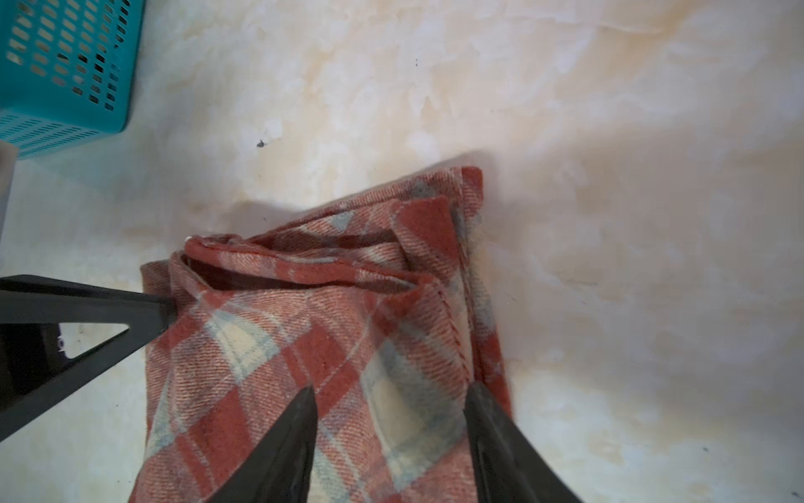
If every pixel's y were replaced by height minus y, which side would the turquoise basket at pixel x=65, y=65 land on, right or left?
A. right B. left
B
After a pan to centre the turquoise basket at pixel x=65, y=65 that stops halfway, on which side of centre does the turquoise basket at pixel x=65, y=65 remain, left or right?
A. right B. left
B
